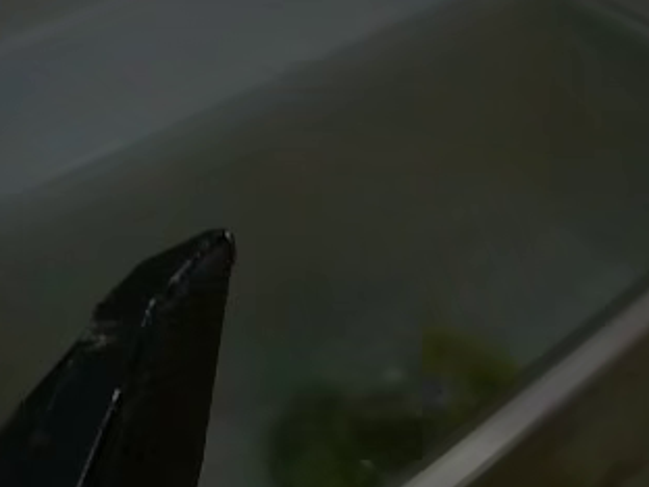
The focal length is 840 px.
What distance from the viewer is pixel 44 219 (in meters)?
0.428

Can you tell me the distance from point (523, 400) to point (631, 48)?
0.266m

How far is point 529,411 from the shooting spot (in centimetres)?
33.0

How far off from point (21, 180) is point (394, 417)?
22.9 cm

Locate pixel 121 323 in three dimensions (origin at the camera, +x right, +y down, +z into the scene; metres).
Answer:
(-0.019, 0.008, 0.085)

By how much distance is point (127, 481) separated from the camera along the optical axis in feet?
0.252

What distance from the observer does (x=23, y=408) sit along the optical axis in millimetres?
77

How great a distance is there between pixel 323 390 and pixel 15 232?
18.1 cm

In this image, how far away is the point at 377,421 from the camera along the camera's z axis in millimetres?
459

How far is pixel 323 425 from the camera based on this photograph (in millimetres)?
469

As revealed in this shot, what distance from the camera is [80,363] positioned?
8.0 centimetres

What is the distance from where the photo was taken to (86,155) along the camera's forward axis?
17.87 inches

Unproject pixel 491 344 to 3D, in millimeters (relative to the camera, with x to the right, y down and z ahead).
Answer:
(95, 57, 472)

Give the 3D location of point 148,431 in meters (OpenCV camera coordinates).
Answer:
(-0.016, 0.017, 0.081)

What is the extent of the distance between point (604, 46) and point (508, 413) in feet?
0.899

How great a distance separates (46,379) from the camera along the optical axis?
80mm
